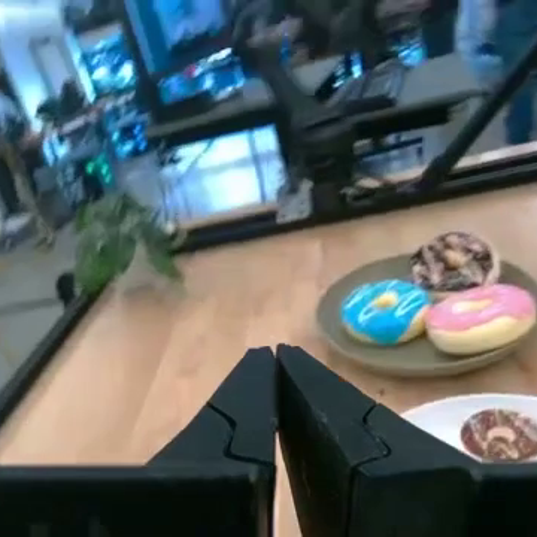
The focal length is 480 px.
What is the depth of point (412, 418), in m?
0.346
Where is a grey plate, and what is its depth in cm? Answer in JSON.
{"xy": [413, 358], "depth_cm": 41.3}
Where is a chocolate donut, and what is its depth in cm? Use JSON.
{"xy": [503, 437], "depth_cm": 30.9}
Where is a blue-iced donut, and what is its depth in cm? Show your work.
Location: (387, 306)
Edge pixels: (342, 313), (425, 313)
Size in pixels = 425 - 342 = 83 px
Real size: about 7.4 cm
Distance from the camera = focal length * real size / size in pixels = 480 * 7.4 / 83 = 42.8 cm
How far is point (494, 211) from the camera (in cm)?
63.0
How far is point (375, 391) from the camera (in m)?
0.401
